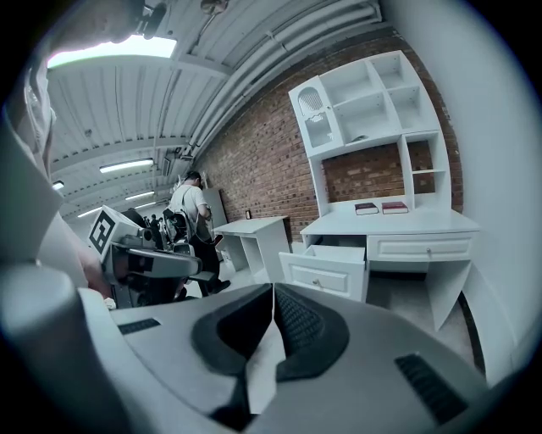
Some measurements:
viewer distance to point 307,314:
0.063 m
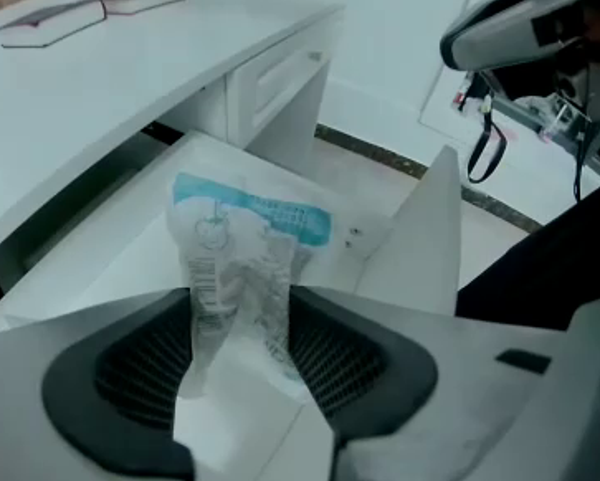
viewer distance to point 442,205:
0.193 m
